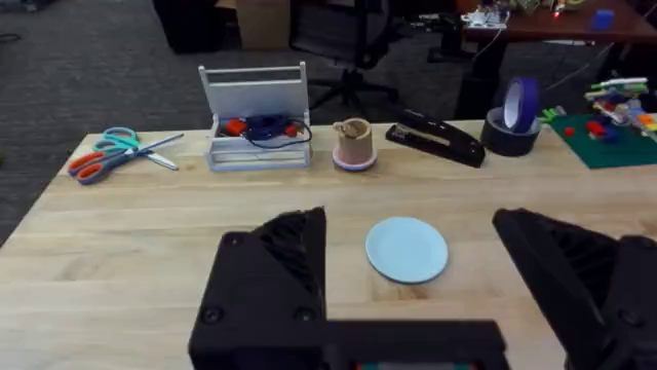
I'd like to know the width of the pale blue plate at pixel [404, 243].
4.5 inches
